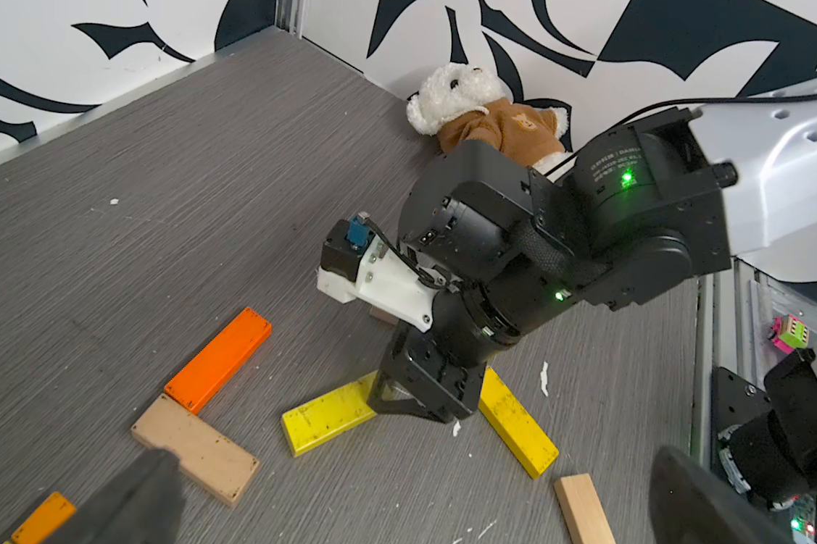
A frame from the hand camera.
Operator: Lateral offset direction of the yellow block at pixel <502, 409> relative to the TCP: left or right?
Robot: right
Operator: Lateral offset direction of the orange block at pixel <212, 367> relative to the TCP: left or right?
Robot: left
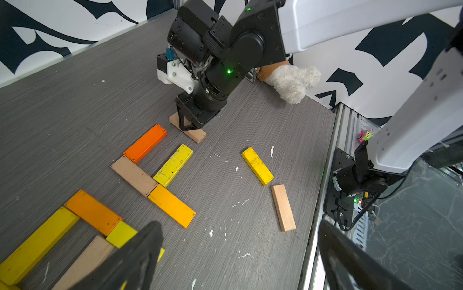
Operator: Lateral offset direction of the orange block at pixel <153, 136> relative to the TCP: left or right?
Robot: left
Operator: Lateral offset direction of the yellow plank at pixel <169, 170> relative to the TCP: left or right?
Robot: left
